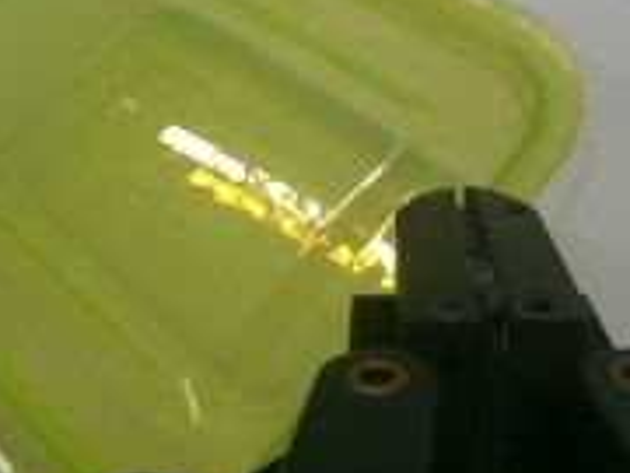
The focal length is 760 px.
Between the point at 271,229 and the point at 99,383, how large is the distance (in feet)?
0.169

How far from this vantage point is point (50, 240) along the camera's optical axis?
0.197 metres

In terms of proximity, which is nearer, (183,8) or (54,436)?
(54,436)

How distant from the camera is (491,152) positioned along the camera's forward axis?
0.585 ft

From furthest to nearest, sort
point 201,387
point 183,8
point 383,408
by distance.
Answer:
point 183,8
point 201,387
point 383,408

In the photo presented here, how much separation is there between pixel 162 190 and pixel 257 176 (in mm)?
24

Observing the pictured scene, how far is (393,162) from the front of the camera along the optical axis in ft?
0.598

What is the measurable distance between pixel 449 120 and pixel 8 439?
124mm

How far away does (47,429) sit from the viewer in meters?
0.176

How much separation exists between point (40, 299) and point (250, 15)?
3.63 inches

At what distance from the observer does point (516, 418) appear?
7.7 centimetres

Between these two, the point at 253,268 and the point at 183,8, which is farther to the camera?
the point at 183,8

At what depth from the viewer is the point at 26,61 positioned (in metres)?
0.224

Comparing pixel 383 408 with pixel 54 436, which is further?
pixel 54 436

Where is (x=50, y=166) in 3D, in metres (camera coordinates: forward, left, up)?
(0.207, 0.068, 0.019)

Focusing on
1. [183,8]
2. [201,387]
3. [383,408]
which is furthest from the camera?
[183,8]

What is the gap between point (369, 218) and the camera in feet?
0.584

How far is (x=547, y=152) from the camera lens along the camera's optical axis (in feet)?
0.567

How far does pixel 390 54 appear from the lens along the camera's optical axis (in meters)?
0.195

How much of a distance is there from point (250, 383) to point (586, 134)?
0.313 feet

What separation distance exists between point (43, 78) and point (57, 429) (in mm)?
99

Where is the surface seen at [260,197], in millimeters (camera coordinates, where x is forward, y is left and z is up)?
(187, 13, 9)

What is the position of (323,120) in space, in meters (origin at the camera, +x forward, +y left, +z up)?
(0.191, -0.003, 0.029)
